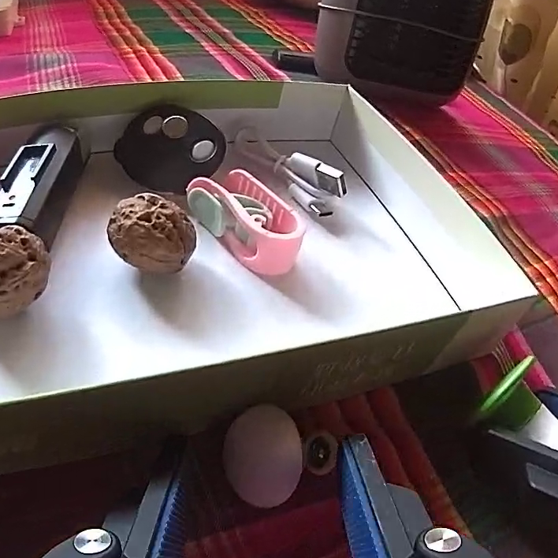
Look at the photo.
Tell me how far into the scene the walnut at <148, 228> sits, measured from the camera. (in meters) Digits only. 0.146
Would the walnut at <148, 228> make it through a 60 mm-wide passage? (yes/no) yes
